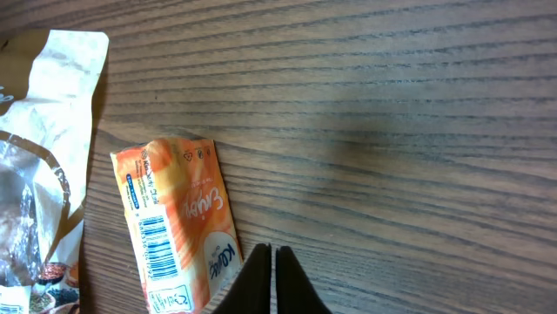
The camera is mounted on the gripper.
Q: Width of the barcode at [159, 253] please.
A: 0.5 in
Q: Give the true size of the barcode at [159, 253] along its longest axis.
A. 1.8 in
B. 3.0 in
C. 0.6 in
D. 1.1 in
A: D
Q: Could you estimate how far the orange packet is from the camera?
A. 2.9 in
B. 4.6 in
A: B
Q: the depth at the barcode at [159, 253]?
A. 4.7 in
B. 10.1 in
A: A
